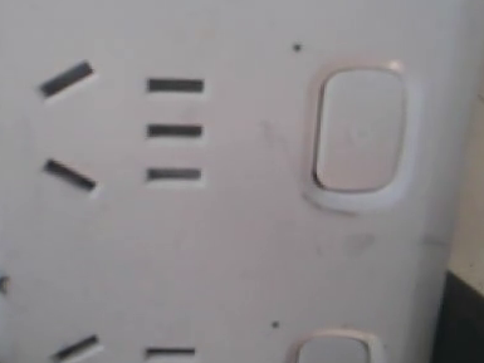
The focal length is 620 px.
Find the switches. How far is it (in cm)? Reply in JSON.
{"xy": [361, 135], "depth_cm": 7.7}
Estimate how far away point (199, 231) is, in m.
0.081
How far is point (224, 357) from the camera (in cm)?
8.6
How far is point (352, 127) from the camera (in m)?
0.077
